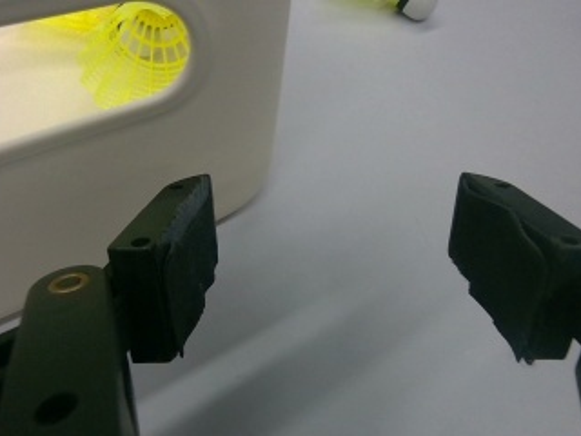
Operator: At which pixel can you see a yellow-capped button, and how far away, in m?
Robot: I can't spot any yellow-capped button.
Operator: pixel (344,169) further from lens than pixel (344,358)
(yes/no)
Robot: Yes
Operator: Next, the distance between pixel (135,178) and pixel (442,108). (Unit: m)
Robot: ~0.195 m
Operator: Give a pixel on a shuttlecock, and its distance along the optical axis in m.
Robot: (135,49), 0.223 m
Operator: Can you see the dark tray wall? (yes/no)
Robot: No
